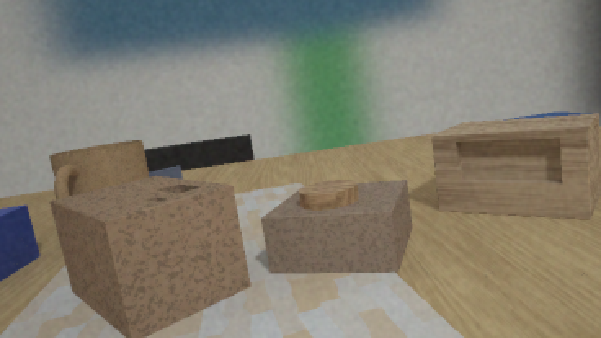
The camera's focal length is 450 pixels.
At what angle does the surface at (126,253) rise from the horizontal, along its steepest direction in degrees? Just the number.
90
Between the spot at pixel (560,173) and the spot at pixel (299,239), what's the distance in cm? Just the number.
17.2
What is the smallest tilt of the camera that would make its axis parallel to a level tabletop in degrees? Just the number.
10
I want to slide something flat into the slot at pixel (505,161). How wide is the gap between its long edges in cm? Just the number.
2.9
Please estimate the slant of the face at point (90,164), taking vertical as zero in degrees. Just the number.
0
